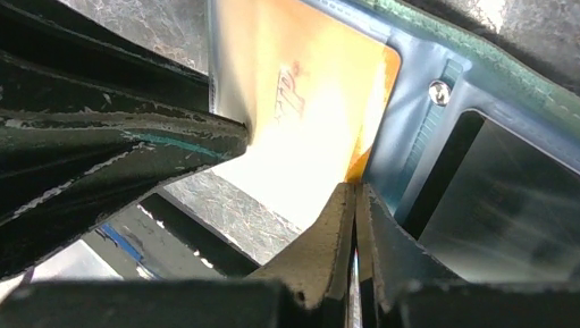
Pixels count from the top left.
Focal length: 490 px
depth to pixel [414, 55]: 111 millimetres
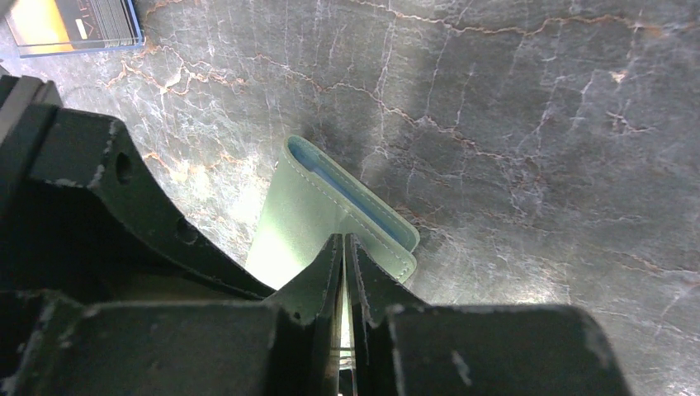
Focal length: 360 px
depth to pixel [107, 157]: 76 millimetres
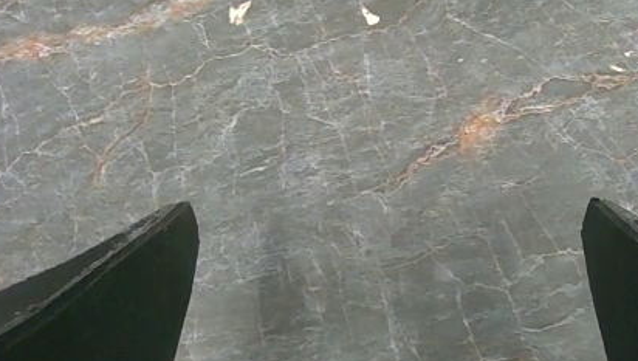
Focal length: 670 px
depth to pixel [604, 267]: 131 millimetres
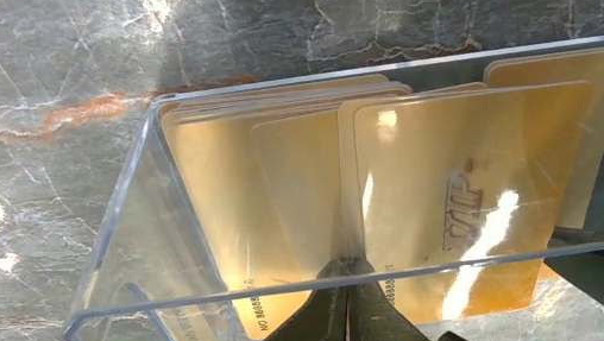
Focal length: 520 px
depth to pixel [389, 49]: 121 millimetres
